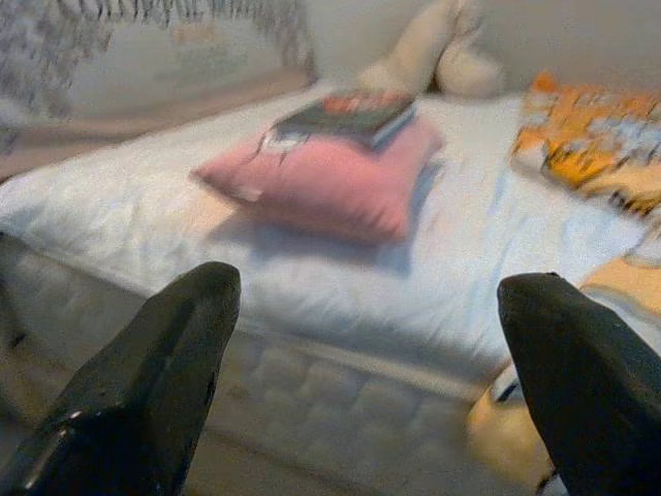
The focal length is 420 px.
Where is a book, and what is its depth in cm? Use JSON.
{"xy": [370, 118], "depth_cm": 54.9}
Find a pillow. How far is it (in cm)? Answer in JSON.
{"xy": [317, 183], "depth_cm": 47.1}
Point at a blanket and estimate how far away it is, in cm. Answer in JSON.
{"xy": [591, 138], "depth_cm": 85.3}
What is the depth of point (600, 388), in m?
0.066
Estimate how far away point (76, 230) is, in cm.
63.0
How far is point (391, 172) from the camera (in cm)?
49.4
